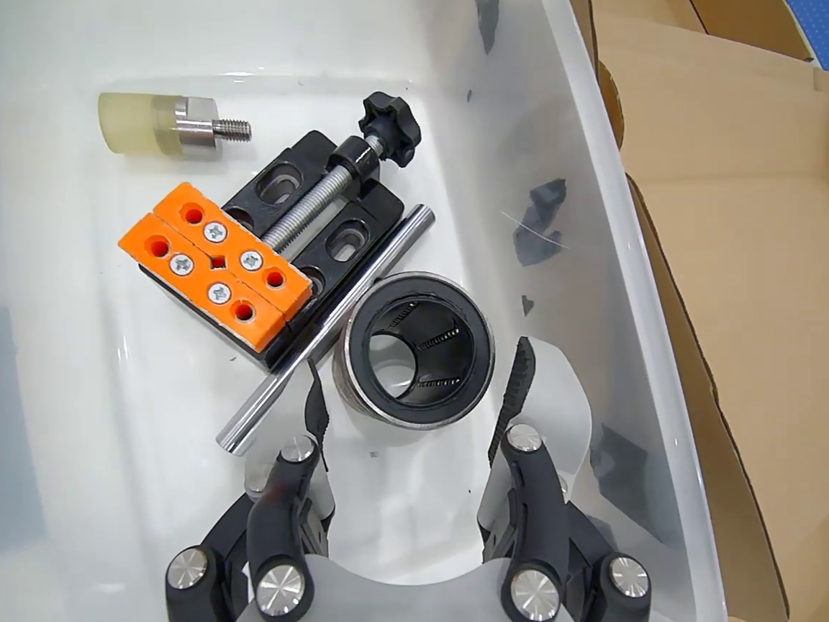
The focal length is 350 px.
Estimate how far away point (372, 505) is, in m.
0.168
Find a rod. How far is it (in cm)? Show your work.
Position in the image: (333, 317)
Endpoints: (224, 449), (429, 209)
Size in pixels = √((429 − 224)² + (449 − 209)²) = 316 px
Real size ≈ 14.7 cm
Distance from the camera = focal length × real size / size in pixels = 350 × 14.7 / 316 = 16.3 cm
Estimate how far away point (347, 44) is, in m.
0.193
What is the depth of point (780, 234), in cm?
20.8
